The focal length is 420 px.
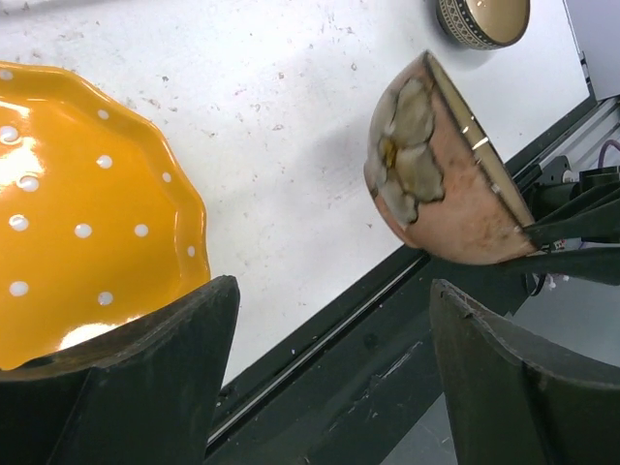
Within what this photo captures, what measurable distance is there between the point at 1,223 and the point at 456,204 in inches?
9.03

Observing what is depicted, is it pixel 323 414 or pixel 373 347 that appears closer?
pixel 323 414

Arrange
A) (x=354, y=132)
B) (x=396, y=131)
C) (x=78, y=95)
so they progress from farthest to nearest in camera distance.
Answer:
(x=354, y=132) > (x=78, y=95) > (x=396, y=131)

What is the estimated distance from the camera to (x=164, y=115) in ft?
1.03

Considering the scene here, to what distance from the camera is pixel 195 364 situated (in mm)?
111

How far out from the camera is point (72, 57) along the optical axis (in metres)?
0.29

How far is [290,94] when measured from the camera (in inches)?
14.28

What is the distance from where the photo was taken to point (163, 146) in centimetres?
25.7

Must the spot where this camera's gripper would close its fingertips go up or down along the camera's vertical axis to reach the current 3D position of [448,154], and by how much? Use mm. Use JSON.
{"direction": "up", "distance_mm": 54}

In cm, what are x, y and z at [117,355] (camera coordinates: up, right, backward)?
(-2.3, -3.6, -8.2)

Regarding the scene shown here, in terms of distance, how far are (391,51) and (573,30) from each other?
368mm

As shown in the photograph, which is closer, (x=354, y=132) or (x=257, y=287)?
(x=257, y=287)

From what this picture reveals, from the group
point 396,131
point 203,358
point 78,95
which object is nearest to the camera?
point 203,358

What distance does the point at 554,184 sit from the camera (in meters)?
0.49

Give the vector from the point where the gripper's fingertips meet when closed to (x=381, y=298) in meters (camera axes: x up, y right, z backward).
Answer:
(-0.047, 0.062, -0.261)

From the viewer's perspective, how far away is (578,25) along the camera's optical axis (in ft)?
2.06

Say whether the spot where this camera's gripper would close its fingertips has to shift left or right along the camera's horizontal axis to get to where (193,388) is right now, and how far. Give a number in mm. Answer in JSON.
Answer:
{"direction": "left", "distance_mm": 38}

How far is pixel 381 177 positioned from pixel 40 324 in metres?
0.20

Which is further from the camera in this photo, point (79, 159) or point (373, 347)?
point (373, 347)

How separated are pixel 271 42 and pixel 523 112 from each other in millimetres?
350

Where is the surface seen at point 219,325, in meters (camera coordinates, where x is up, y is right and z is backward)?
(-0.029, -0.028, -0.132)

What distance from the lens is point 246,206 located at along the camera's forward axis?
1.126 feet

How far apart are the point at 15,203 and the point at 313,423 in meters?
0.28

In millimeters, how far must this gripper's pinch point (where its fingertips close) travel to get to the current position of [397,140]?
92

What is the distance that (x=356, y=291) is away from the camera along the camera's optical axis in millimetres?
395

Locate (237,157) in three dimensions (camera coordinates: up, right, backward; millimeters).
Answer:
(60, -56, -340)

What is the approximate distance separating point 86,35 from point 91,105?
8.3cm
